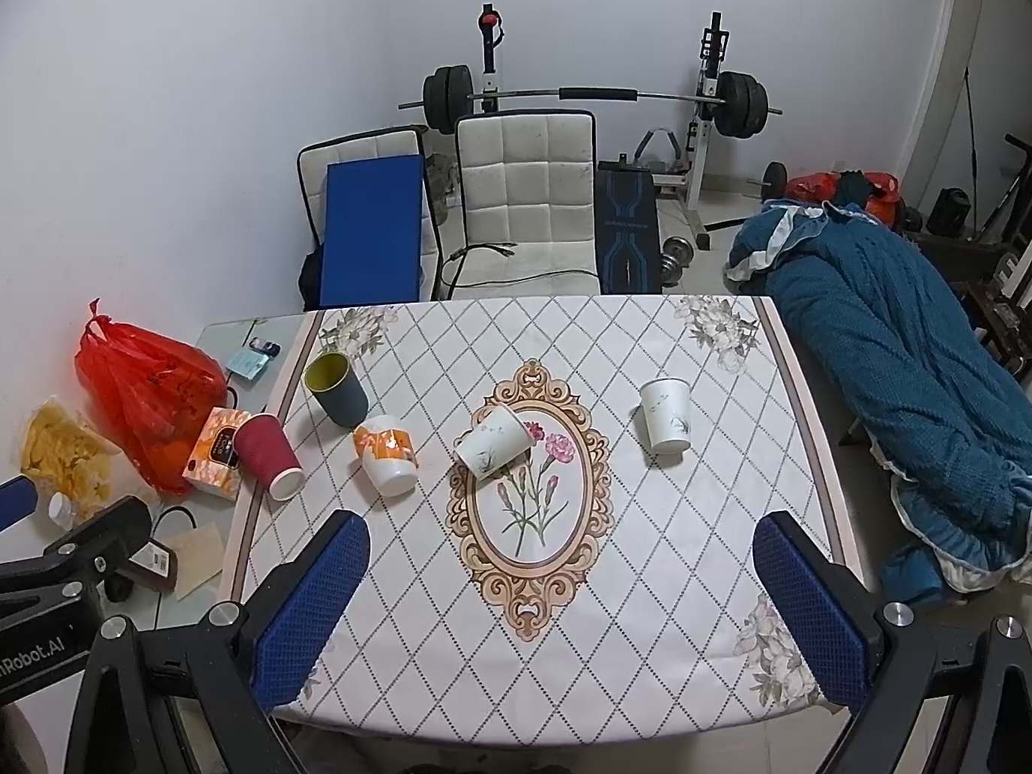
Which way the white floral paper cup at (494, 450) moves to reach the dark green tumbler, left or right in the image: left.
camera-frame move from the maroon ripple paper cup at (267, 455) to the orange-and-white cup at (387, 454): 18.8 centimetres right, 1.1 centimetres up and 0.9 centimetres forward
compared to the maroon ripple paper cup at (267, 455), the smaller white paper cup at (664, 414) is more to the right in this shot.
